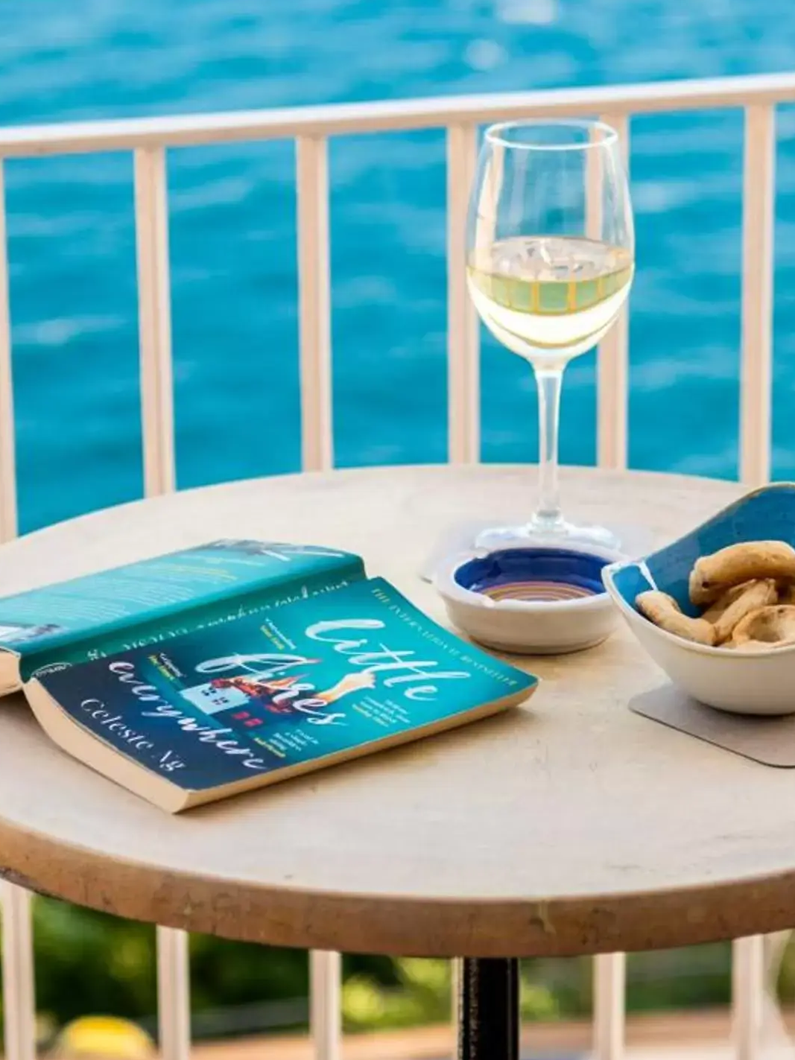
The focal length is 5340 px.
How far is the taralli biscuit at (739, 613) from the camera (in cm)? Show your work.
Edge pixels: (712, 639), (776, 584)
Actual size ≈ 4.2 cm
Size in pixels = √((776 − 712)² + (639 − 584)²) = 84 px
Depth = focal length × actual size ÷ size in pixels = 5340 × 4.2 ÷ 84 = 267.0 cm
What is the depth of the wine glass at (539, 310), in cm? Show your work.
Edge pixels: (550, 120), (550, 546)
Actual size ≈ 22.0 cm
Size in pixels = 546 − 120 = 426 px
Depth = focal length × actual size ÷ size in pixels = 5340 × 22.0 ÷ 426 = 275.8 cm
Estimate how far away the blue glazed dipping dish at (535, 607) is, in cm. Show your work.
Edge pixels: (443, 604), (609, 598)
Actual size ≈ 8.6 cm
Size in pixels = √((609 − 443)² + (604 − 598)²) = 166 px
Depth = focal length × actual size ÷ size in pixels = 5340 × 8.6 ÷ 166 = 276.7 cm
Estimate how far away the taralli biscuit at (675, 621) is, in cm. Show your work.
Edge pixels: (638, 594), (715, 644)
Actual size ≈ 4.6 cm
Size in pixels = √((715 − 638)² + (644 − 594)²) = 92 px
Depth = focal length × actual size ÷ size in pixels = 5340 × 4.6 ÷ 92 = 267.0 cm
